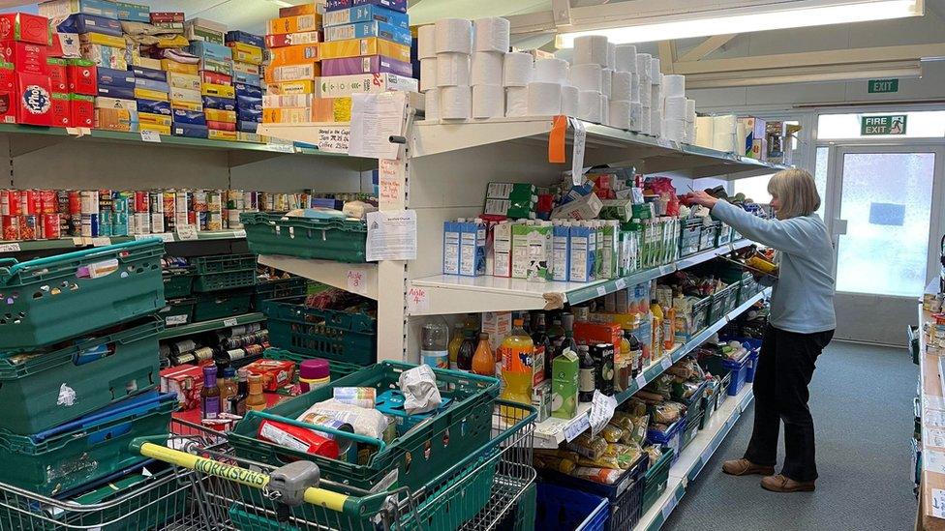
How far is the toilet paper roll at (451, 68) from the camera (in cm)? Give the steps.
Endpoints: (436, 69), (470, 69)
Actual size: about 11.8 cm
Apparent size = 470 - 436 = 34 px
Focal length: about 700 px
Distance from the camera = focal length * actual size / apparent size = 700 * 11.8 / 34 = 242.9 cm
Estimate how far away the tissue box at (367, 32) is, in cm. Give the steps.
Endpoints: (323, 29), (411, 34)
Actual size: about 37.9 cm
Apparent size = sqrt((411 - 323)^2 + (34 - 29)^2) = 88 px
Distance from the camera = focal length * actual size / apparent size = 700 * 37.9 / 88 = 301.5 cm
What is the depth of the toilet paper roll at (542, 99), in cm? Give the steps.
Endpoints: (544, 82), (544, 116)
Actual size: about 11.4 cm
Apparent size = 116 - 82 = 34 px
Distance from the camera = focal length * actual size / apparent size = 700 * 11.4 / 34 = 234.7 cm
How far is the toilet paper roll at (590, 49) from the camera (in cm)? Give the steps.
Endpoints: (572, 51), (609, 51)
Actual size: about 13.9 cm
Apparent size = 609 - 572 = 37 px
Distance from the camera = focal length * actual size / apparent size = 700 * 13.9 / 37 = 263.0 cm
